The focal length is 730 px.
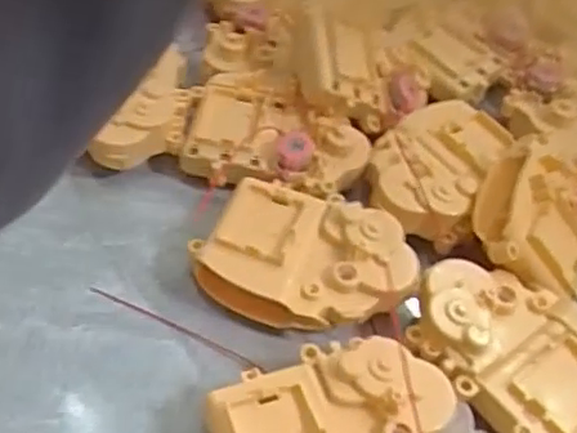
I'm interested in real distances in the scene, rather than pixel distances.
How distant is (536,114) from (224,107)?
0.187 metres

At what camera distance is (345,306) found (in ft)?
1.108

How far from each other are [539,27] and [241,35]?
8.17 inches

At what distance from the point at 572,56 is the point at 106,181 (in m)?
0.304

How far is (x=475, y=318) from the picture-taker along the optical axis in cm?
32.8

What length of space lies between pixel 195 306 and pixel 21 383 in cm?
8.7

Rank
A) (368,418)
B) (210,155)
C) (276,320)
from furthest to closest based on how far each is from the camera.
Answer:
(210,155), (276,320), (368,418)

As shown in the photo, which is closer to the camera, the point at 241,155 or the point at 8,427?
the point at 8,427

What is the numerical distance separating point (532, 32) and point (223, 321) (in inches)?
11.63

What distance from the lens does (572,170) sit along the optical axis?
392 millimetres

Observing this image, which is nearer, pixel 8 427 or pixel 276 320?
pixel 8 427

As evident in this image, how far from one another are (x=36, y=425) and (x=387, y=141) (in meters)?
0.231

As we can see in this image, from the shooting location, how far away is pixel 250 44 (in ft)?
1.441

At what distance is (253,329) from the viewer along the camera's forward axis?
0.350 meters

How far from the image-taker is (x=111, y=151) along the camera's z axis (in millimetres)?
378

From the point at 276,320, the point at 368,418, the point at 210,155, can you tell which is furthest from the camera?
the point at 210,155

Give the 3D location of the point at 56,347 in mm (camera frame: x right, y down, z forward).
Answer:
(-107, 60, 333)

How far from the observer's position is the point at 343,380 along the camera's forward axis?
0.997 ft

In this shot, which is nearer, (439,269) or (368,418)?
(368,418)

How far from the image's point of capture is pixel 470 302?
0.333m

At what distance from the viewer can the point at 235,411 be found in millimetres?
290

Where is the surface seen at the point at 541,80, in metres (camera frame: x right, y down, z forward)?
(0.151, -0.081, 0.445)

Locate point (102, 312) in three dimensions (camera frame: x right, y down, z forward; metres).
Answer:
(-0.089, 0.046, 0.348)
